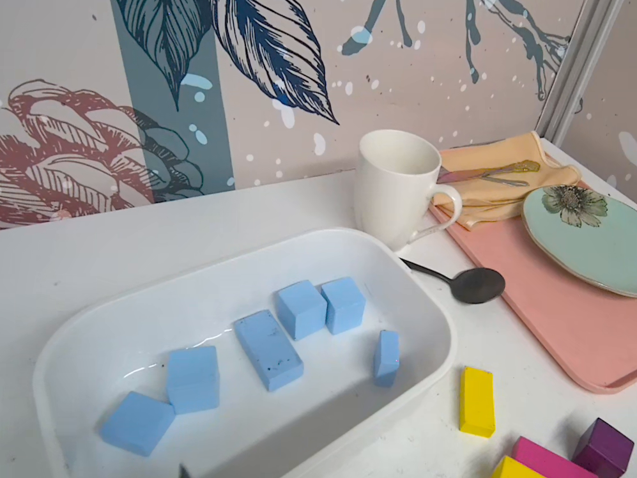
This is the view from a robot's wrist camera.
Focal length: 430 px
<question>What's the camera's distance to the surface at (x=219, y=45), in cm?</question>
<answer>47.0 centimeters</answer>
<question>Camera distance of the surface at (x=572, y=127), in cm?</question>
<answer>71.5 centimeters</answer>
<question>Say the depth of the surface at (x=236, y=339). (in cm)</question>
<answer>36.7 centimeters</answer>
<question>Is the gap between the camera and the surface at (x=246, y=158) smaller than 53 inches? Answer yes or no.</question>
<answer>Yes</answer>
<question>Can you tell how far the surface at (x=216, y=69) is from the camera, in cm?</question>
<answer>48.2 centimeters</answer>
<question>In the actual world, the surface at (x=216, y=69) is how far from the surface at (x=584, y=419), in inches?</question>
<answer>18.6 inches</answer>
